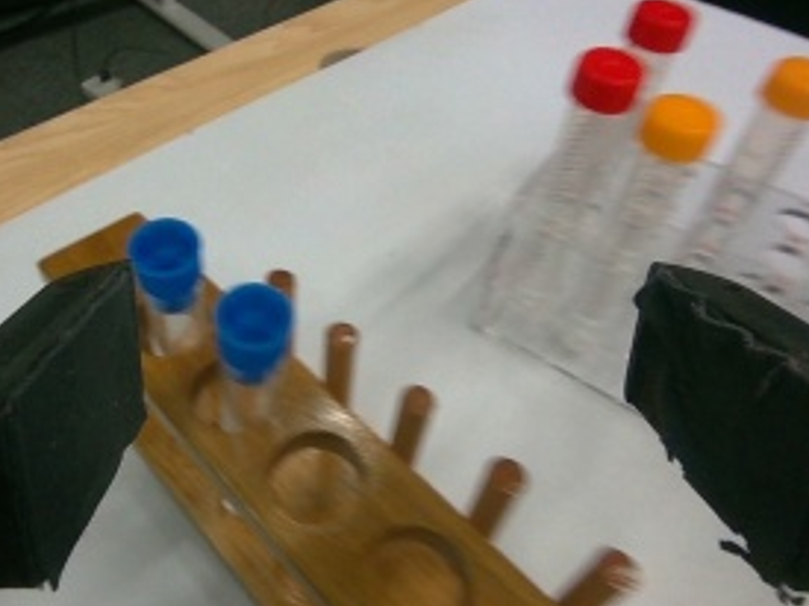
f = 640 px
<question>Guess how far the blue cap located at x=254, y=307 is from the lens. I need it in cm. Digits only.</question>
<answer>13.3</answer>
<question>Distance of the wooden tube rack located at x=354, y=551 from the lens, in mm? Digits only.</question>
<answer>135</answer>
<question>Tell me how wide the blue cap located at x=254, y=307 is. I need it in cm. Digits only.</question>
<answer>1.4</answer>
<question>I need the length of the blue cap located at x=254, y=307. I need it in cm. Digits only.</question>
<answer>2.0</answer>
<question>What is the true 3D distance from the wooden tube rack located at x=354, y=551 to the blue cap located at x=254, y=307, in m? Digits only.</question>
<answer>0.056</answer>
